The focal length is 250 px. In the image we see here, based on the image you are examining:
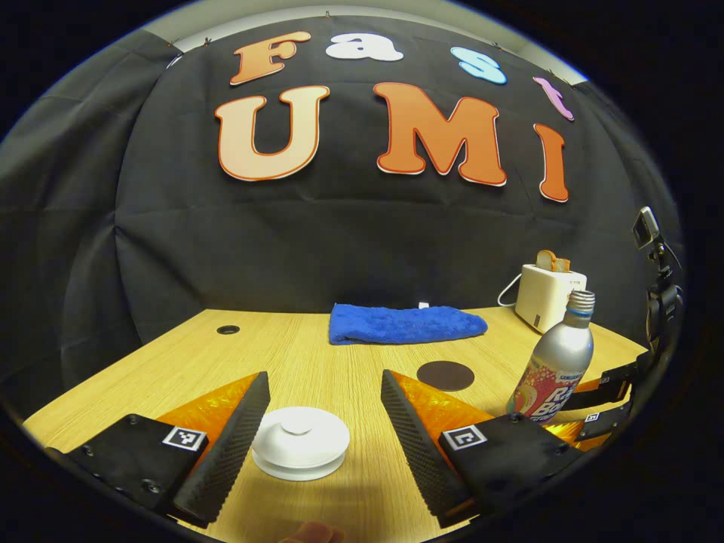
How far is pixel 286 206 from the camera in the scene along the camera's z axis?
545mm

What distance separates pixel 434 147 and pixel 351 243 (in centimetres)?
35.4

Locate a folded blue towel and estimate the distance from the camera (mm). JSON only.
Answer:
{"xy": [403, 324], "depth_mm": 508}

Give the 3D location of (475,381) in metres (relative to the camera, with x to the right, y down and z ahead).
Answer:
(0.187, 0.191, 0.314)

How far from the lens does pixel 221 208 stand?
0.521 meters

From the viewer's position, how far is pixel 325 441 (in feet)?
0.479

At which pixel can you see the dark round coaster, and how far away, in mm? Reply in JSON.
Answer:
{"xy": [445, 375], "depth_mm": 343}

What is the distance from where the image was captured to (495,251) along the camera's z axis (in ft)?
2.012

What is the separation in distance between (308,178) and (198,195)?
297 millimetres

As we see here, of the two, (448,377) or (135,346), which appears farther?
(135,346)

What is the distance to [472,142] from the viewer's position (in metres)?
0.502

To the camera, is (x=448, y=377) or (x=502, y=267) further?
(x=502, y=267)

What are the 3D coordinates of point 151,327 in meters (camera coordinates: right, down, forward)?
(-0.638, 0.199, 0.516)

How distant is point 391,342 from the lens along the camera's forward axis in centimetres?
46.2

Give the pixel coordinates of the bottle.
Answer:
[553,369]

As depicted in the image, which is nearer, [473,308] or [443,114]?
[443,114]

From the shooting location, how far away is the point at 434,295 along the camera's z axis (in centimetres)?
64.8

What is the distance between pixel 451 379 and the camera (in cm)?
32.9

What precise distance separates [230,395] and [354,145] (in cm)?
59.7

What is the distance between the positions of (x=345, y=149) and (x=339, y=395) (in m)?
0.577
